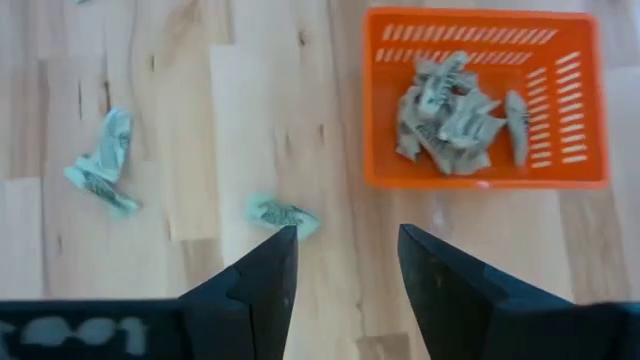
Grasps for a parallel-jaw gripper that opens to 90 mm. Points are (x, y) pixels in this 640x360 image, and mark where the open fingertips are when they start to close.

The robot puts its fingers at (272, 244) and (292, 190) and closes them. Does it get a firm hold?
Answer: Yes

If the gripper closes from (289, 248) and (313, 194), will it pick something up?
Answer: Yes

